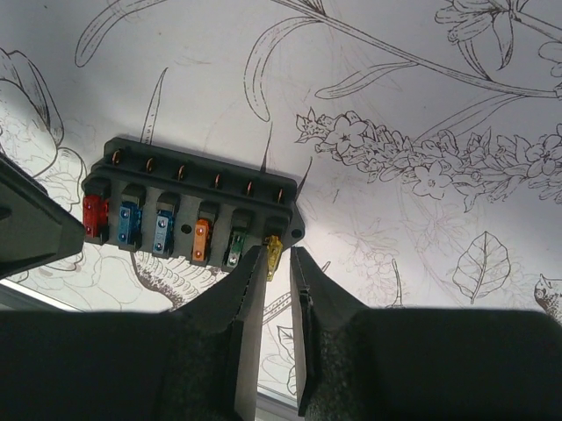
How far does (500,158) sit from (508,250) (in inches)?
2.27

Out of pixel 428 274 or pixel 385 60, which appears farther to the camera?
pixel 428 274

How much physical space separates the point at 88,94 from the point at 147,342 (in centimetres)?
16.3

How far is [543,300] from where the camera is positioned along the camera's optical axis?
211mm

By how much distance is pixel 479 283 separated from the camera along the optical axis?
0.674 ft

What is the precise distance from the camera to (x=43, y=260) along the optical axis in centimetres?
12.1

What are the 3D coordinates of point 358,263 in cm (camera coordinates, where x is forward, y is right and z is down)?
(19.9, 4.3, 2.9)

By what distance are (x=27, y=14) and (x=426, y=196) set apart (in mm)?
202

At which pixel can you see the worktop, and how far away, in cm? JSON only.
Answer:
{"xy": [395, 70], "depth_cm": 15.5}

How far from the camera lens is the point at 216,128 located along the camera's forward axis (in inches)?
6.52

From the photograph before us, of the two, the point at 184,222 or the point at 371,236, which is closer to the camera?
the point at 184,222

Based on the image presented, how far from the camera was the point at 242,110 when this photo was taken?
0.531ft

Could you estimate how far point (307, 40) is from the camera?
0.149 metres

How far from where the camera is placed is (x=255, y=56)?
152 mm

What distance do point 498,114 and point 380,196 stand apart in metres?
0.067

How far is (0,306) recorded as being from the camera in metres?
0.215

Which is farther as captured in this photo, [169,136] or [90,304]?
[90,304]

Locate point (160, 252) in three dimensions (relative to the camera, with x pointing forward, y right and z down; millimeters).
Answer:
(165, -59, 19)
